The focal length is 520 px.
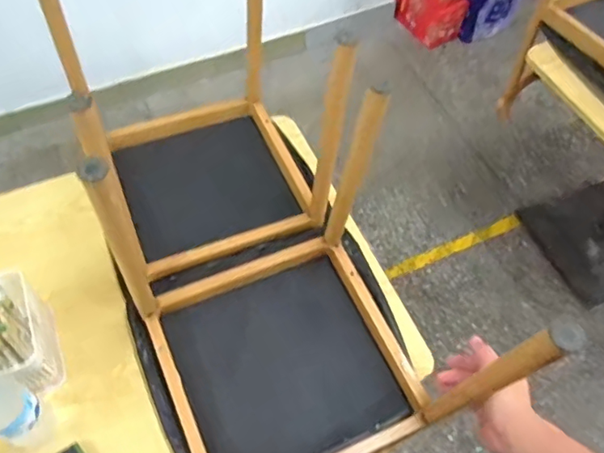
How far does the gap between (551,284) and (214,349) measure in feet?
4.082

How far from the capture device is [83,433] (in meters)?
0.739

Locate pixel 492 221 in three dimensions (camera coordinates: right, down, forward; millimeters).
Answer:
(632, -17, 1778)

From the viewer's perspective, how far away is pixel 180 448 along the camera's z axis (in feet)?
2.297

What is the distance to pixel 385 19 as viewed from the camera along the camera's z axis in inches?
78.32

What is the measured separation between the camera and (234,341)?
30.69 inches

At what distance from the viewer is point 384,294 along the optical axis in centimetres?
88.2

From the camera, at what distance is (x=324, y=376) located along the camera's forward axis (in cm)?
77.9

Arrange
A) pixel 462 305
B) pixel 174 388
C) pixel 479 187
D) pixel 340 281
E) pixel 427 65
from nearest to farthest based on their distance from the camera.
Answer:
1. pixel 174 388
2. pixel 340 281
3. pixel 462 305
4. pixel 479 187
5. pixel 427 65

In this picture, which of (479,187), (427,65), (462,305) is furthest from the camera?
(427,65)

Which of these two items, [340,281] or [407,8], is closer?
[340,281]

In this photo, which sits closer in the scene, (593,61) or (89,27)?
(593,61)

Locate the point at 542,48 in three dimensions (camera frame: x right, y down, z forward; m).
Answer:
(0.533, -0.393, 1.192)

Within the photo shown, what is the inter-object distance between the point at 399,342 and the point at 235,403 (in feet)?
0.863

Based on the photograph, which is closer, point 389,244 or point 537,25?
point 537,25

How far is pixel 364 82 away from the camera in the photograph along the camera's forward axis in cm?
199.8

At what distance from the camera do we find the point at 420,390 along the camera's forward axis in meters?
0.753

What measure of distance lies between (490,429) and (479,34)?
1.852 m

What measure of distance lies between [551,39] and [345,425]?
0.968 metres

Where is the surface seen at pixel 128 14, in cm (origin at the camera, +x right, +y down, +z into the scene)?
(-66.3, -81.3, 197.8)

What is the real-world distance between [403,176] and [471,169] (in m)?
0.249

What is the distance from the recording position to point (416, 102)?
77.81 inches

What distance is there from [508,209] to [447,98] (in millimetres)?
483
